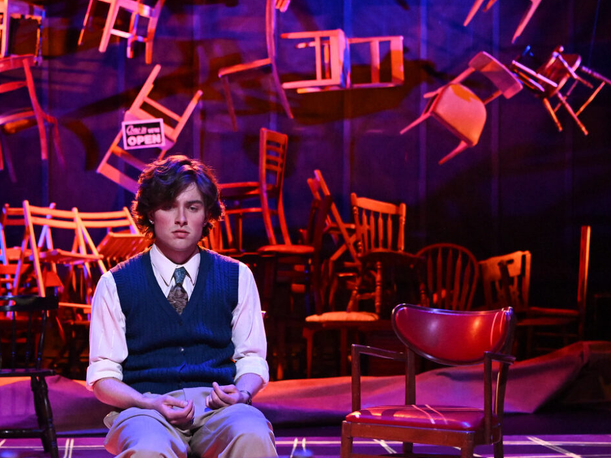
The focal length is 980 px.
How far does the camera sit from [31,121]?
7963 millimetres

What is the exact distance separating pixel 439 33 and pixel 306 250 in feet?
8.42

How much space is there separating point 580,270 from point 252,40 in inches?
127

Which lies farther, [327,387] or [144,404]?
[327,387]

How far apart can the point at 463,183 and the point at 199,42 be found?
98.3 inches

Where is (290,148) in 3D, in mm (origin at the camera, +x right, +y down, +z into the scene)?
(-130, -668, 8194)

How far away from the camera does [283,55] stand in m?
8.19

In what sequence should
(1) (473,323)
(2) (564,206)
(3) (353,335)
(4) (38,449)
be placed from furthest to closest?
(2) (564,206) → (3) (353,335) → (4) (38,449) → (1) (473,323)

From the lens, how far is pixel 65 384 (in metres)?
5.72

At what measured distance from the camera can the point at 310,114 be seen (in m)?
8.22

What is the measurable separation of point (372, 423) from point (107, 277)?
1.16 meters

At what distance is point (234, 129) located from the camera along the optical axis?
817 centimetres

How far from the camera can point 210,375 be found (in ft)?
9.02

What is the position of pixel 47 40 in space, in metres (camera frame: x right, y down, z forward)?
(-2.14, -1.56, 8.01)

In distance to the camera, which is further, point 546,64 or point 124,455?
point 546,64

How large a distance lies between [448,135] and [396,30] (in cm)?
99

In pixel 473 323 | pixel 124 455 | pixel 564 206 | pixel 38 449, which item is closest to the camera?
pixel 124 455

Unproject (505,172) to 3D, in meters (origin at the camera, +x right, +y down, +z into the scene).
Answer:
(1.65, -0.47, 8.23)

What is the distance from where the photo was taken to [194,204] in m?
2.78

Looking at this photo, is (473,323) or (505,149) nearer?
(473,323)

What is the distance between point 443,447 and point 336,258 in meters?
2.97

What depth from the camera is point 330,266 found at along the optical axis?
7552mm

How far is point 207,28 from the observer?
26.8 feet
